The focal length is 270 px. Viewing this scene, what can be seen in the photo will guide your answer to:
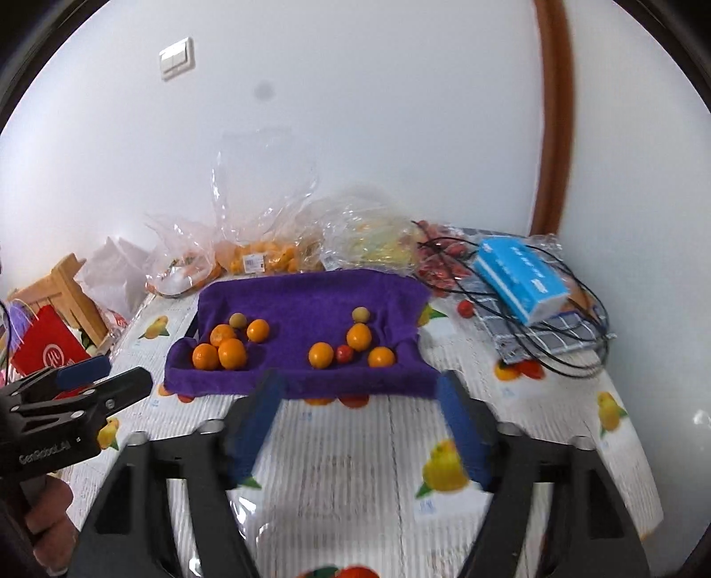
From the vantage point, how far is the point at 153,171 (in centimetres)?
46.2

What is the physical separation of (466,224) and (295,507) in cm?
62.3

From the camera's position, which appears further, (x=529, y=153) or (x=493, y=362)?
(x=529, y=153)

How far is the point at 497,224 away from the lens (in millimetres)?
584

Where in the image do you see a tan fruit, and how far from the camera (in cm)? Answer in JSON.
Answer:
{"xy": [360, 314], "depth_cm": 39.2}

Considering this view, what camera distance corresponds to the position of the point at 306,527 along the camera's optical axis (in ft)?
0.64

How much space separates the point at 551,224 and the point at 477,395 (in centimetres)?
48.4

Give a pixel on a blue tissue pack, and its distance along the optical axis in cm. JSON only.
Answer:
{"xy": [519, 278], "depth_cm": 35.1}

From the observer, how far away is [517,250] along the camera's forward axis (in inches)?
15.45

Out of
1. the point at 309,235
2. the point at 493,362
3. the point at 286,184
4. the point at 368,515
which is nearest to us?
the point at 368,515

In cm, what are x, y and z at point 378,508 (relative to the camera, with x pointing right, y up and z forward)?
(1.7, -19.7, 20.8)

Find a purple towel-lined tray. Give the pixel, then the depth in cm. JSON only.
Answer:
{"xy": [310, 289], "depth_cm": 46.0}

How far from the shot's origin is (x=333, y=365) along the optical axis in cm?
34.6

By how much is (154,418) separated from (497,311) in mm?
537

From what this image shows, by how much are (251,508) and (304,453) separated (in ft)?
0.29

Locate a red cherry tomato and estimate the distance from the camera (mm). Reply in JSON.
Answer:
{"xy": [344, 354], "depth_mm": 340}

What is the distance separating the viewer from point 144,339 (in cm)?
40.2

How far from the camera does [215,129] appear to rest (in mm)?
427

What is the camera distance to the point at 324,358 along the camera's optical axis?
1.089 ft

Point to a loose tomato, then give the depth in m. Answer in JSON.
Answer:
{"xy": [465, 307], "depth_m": 0.392}

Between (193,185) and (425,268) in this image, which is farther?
(193,185)

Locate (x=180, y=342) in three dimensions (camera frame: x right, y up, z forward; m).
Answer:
(-0.272, -0.059, 0.345)
